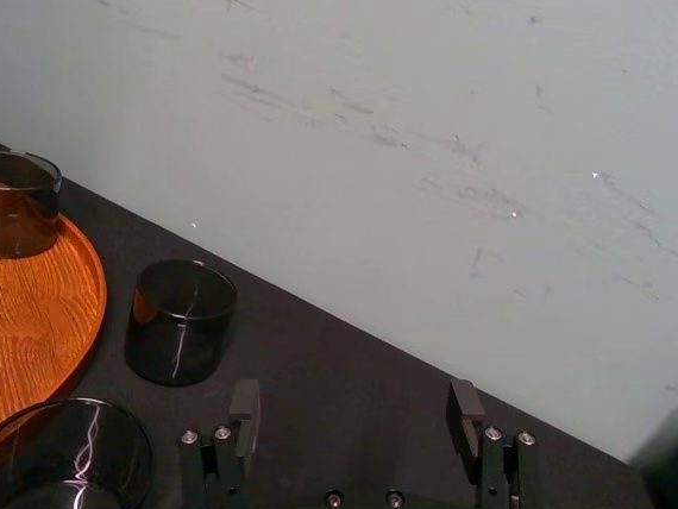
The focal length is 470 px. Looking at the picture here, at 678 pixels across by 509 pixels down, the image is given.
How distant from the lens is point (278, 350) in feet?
1.250

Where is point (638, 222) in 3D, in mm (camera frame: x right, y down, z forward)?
(227, -24, 353)

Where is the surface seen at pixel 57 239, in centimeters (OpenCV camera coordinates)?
(-23.5, -1.2, 38.8)

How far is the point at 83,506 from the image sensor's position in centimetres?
22.1

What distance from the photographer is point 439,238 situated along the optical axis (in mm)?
405

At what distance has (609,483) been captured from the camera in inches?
14.99

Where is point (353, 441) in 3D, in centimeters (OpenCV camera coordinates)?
(1.0, 12.9, 32.2)

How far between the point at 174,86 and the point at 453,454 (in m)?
0.395

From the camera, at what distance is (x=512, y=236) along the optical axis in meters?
0.385

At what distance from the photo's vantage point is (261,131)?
0.419 m

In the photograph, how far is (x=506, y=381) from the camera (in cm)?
43.3

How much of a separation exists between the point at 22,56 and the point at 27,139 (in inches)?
3.38

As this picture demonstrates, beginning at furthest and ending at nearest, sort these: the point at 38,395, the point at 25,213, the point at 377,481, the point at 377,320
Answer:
the point at 377,320
the point at 25,213
the point at 377,481
the point at 38,395

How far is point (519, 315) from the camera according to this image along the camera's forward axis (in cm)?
40.7

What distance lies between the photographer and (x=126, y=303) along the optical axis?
362 millimetres

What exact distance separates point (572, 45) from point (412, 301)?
0.239 meters

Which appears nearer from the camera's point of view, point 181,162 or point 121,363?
point 121,363

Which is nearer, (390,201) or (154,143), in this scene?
(390,201)

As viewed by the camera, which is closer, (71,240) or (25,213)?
(25,213)

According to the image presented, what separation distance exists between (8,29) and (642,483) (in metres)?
0.730

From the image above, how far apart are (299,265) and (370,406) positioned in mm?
155

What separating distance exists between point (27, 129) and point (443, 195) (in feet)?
1.465

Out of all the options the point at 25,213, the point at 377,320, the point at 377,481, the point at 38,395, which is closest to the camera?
the point at 38,395
